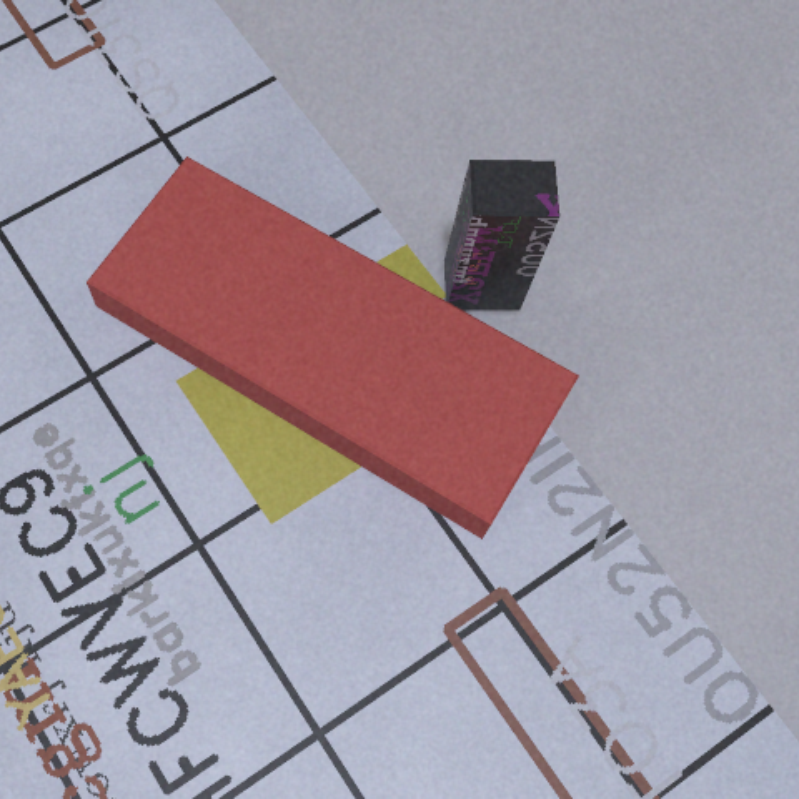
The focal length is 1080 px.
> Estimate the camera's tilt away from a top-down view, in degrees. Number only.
22
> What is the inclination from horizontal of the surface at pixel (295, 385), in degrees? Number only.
0
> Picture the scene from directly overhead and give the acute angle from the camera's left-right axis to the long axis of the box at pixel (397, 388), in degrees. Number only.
31
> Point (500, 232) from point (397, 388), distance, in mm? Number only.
46
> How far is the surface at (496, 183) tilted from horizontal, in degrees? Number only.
0
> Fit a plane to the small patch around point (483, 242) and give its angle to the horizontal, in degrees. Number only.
90
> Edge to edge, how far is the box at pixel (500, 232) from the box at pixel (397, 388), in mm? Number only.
5
